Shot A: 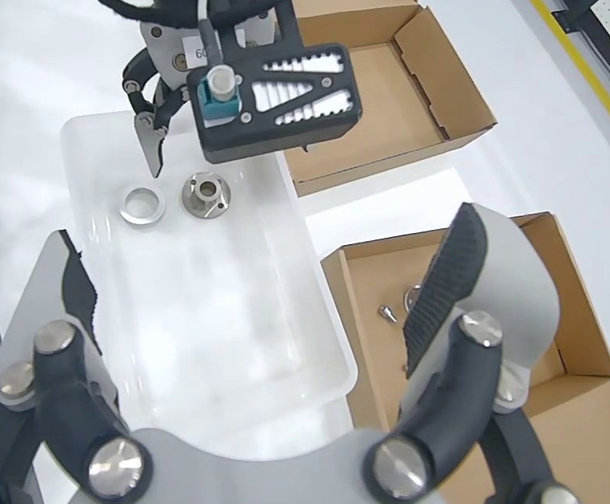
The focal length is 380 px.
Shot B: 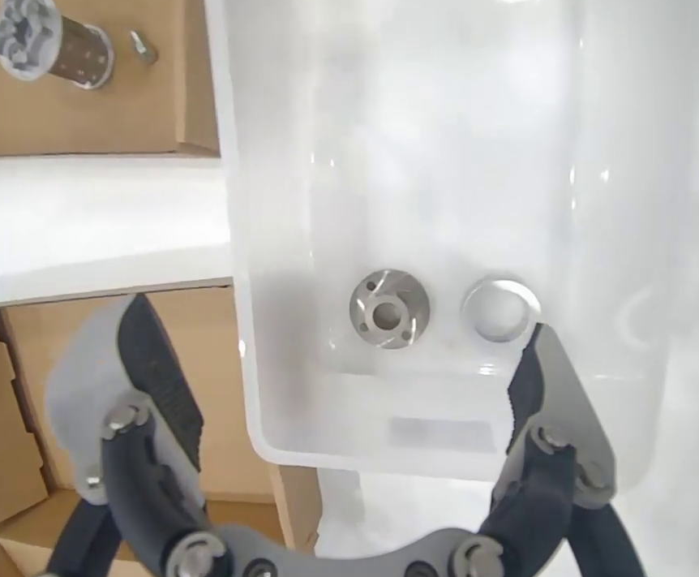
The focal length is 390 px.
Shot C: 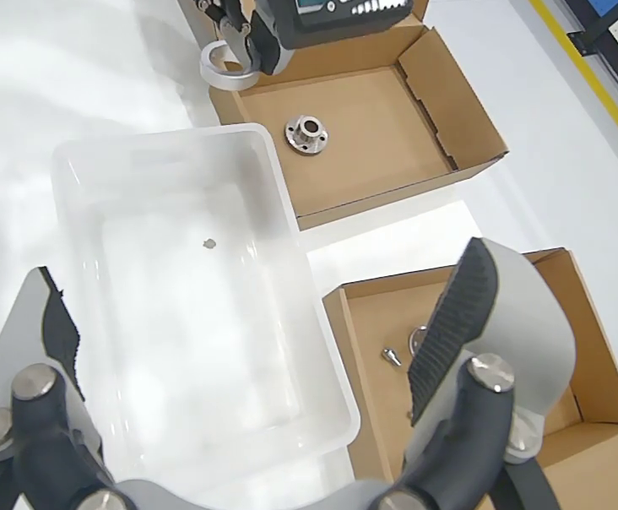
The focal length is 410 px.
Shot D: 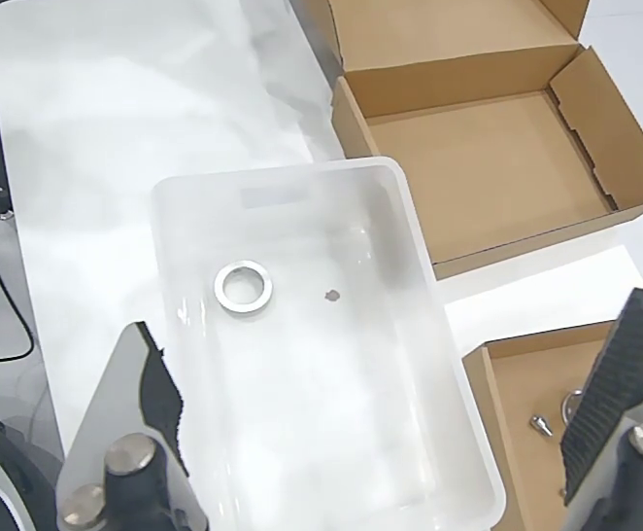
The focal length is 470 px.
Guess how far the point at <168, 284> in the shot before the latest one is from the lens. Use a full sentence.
The camera sees the point at <168, 284> in the shot before the latest one at a depth of 400 millimeters.
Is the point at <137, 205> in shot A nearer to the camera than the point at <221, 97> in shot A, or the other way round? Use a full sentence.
Between the point at <221, 97> in shot A and the point at <137, 205> in shot A, the lens is nearest to the point at <221, 97> in shot A.
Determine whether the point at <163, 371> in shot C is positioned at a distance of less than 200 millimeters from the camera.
No.
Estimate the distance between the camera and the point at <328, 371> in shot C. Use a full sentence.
The estimated depth of the point at <328, 371> in shot C from the camera is 364 millimeters.
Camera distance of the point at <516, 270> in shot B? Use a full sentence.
The depth of the point at <516, 270> in shot B is 258 millimeters.
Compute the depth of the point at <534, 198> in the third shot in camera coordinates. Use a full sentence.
The point at <534, 198> in the third shot lies at roughly 1494 millimeters from the camera.
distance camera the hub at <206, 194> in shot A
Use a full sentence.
The distance between the lens and the hub at <206, 194> in shot A is 420 millimeters.
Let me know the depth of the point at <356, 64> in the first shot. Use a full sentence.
The depth of the point at <356, 64> in the first shot is 536 millimeters.
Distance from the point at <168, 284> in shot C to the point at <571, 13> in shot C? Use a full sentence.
The distance from the point at <571, 13> in shot C to the point at <168, 284> in shot C is 2284 millimeters.
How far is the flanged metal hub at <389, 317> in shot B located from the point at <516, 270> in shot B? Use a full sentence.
The flanged metal hub at <389, 317> in shot B and the point at <516, 270> in shot B are 87 millimeters apart.
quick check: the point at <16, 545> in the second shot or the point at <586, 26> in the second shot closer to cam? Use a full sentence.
Between the point at <16, 545> in the second shot and the point at <586, 26> in the second shot, the one closer to the camera is the point at <586, 26> in the second shot.
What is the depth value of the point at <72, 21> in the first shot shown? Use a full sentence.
The z-distance from the camera to the point at <72, 21> in the first shot shown is 408 millimeters.
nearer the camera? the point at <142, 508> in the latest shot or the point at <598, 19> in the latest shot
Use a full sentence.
Of the point at <142, 508> in the latest shot and the point at <598, 19> in the latest shot, nearest the camera position is the point at <142, 508> in the latest shot.
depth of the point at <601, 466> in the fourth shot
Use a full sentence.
The depth of the point at <601, 466> in the fourth shot is 72 millimeters.
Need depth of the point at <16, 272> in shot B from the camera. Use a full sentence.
Relative to the camera, the point at <16, 272> in shot B sits at a depth of 321 millimeters.
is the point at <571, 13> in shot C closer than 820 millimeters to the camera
No.
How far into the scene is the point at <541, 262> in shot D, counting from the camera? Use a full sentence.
The distance between the camera and the point at <541, 262> in shot D comes out to 473 millimeters.
